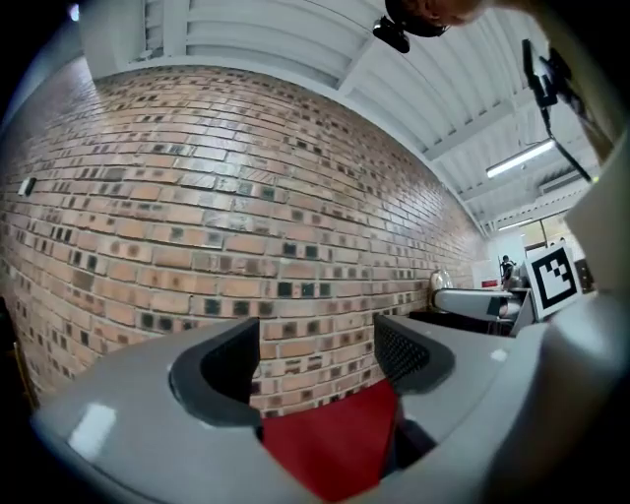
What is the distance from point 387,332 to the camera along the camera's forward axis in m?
0.065

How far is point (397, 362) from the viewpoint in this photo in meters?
0.054

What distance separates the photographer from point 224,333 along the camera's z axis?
0.170 feet
